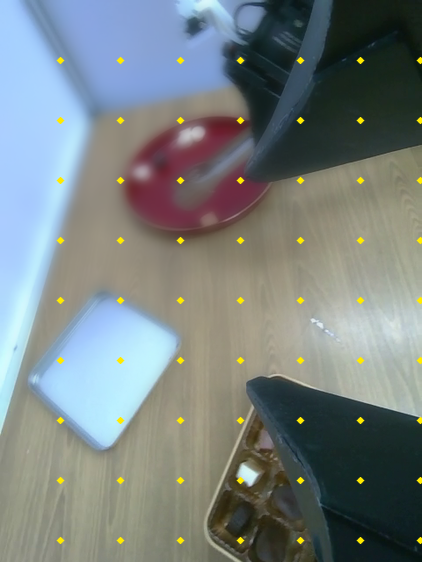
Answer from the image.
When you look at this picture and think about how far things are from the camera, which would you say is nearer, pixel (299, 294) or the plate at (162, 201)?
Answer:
Pixel (299, 294).
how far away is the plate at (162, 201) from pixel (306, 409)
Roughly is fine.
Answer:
23 inches.
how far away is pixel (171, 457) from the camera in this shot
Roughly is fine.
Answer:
17 inches.
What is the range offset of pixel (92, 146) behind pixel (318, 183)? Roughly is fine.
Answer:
8 inches.
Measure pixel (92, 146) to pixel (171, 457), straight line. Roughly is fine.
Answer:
28 inches.
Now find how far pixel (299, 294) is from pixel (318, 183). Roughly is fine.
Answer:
9 inches.
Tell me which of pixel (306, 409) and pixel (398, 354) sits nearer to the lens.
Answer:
Pixel (306, 409).
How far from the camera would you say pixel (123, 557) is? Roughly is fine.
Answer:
15 inches.
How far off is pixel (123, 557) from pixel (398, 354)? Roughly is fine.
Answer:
16 inches.
